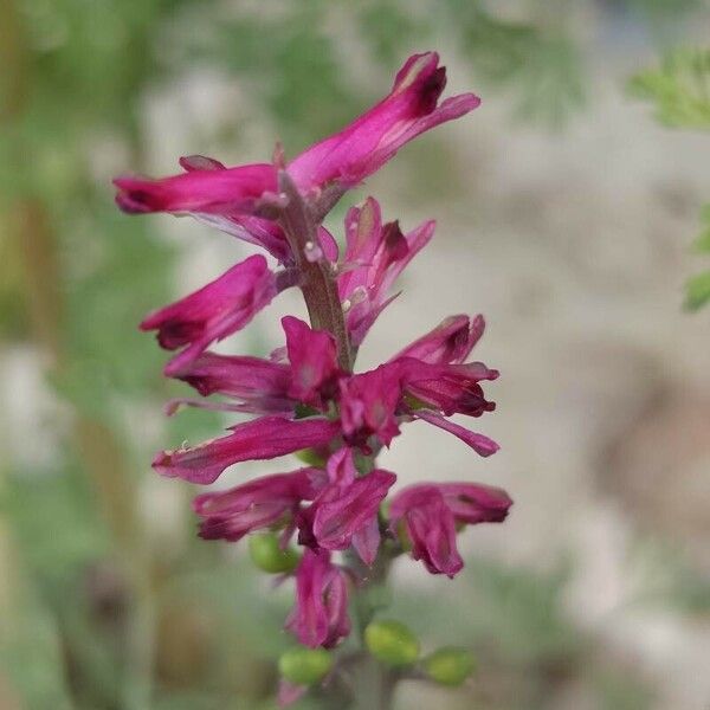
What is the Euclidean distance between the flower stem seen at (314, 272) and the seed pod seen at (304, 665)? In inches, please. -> 0.8 inches
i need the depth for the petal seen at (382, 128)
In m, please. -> 0.068 metres
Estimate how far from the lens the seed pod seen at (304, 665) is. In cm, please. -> 7.9 centimetres
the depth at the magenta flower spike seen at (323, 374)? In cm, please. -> 6.6 centimetres
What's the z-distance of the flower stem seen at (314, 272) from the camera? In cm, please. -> 6.8 centimetres
